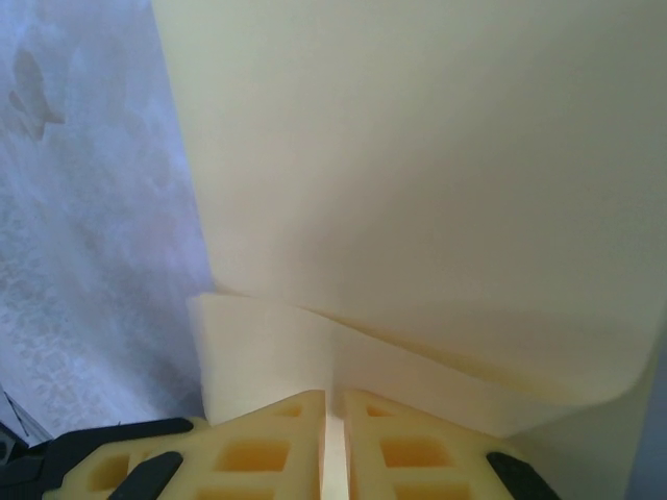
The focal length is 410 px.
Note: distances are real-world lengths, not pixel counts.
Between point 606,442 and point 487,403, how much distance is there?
0.68 inches

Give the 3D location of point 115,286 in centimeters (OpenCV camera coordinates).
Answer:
(-8.6, 1.3, 16.0)

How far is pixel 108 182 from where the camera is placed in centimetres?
13.0

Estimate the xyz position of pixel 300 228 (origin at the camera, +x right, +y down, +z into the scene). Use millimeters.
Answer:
(-7, -5, 82)

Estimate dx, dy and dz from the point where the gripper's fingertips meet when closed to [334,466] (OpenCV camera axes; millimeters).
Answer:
(-1, 19, 11)

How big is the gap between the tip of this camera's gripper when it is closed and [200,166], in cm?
6.5

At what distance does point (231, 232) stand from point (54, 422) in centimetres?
38.3

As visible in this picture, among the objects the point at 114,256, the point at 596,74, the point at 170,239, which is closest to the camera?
the point at 596,74

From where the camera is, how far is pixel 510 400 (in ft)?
0.218

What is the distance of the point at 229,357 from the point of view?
4.73 inches

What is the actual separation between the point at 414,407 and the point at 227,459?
36mm

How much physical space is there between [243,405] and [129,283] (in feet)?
0.208

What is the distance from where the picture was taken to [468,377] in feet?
0.230

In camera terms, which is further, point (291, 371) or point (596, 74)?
point (291, 371)

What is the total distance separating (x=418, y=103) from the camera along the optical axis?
0.059 meters

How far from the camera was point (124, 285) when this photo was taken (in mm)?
153

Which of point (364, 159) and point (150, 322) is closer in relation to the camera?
point (364, 159)

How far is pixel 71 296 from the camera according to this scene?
0.659ft

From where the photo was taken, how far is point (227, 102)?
82 mm

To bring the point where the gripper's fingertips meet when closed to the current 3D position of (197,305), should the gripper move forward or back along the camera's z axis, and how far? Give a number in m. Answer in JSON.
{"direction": "forward", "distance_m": 0.029}

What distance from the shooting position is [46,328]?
259 mm

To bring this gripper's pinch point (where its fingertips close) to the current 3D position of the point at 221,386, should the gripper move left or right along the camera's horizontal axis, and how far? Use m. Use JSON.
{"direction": "left", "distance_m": 0.036}

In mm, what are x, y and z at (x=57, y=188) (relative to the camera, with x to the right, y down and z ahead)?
(-108, -26, 159)

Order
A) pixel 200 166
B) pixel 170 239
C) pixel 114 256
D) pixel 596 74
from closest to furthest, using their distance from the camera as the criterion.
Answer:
pixel 596 74
pixel 200 166
pixel 170 239
pixel 114 256

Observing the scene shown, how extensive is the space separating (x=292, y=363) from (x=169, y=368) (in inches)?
3.02

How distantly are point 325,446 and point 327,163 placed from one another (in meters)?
0.071
